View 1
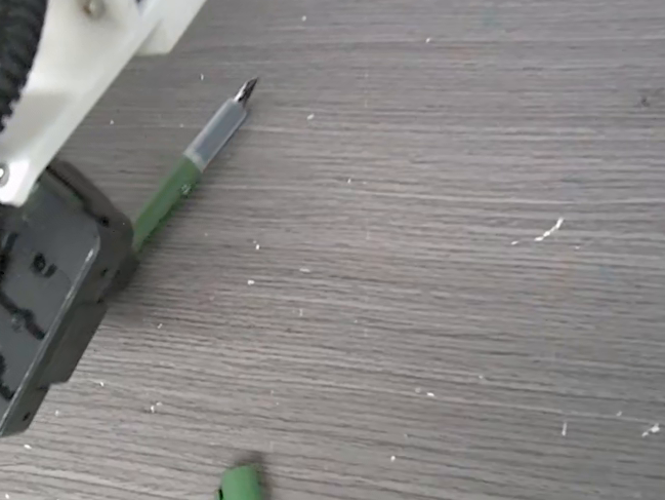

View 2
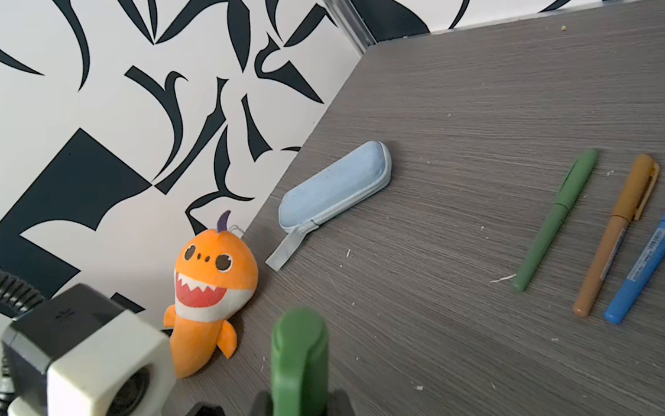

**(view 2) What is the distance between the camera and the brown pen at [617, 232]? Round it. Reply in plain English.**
The distance between the lens and the brown pen at [617, 232] is 33 cm.

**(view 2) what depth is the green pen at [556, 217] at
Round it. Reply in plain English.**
The green pen at [556, 217] is at a depth of 36 cm.

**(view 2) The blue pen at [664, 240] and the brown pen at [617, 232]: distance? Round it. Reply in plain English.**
The straight-line distance between the blue pen at [664, 240] and the brown pen at [617, 232] is 3 cm.

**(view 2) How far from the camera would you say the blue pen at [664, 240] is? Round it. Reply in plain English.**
The distance between the lens and the blue pen at [664, 240] is 31 cm.

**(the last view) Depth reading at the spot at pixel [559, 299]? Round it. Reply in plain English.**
The spot at pixel [559, 299] sits 34 cm from the camera.

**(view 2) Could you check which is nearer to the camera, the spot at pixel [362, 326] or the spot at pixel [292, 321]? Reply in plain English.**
Looking at the spot at pixel [362, 326] and the spot at pixel [292, 321], what sits nearer the lens is the spot at pixel [292, 321].

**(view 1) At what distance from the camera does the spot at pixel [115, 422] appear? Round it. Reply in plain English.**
The depth at the spot at pixel [115, 422] is 25 cm.

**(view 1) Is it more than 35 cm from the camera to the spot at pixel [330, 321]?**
Nope.

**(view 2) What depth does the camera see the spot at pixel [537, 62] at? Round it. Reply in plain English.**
Relative to the camera, the spot at pixel [537, 62] sits at a depth of 49 cm.

